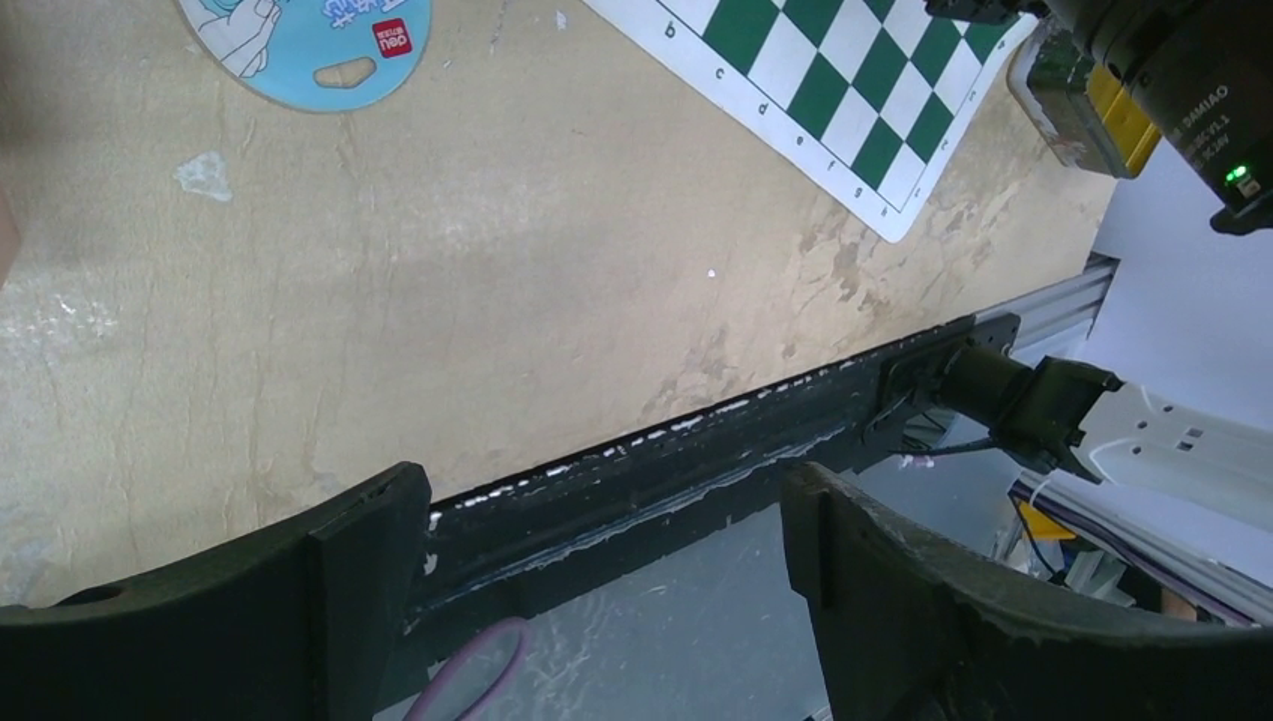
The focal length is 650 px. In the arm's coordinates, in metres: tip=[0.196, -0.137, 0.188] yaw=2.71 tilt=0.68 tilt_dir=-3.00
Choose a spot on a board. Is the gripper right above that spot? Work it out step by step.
Board: at (854, 78)
Spot straight below the gripper: (393, 262)
Gap right in the image ≈ 0.278 m
Gap up in the image ≈ 0.065 m
Image right, in the arm's axes = (cos(yaw), sin(yaw)) = (cos(2.71), sin(2.71)) = (-0.908, 0.418)
Image up, in the arm's axes = (-sin(yaw), cos(yaw)) = (-0.418, -0.908)
Move = gap right · image right + gap up · image up = 0.278 · (-0.908, 0.418) + 0.065 · (-0.418, -0.908) = (-0.280, 0.057) m
Target = tip + move = (0.196, -0.137) + (-0.280, 0.057) = (-0.084, -0.080) m
Length of the move = √((-0.280)² + 0.057²) = 0.286 m
Lined up (within 0.02 m)? 0.286 ≥ 0.02, so no
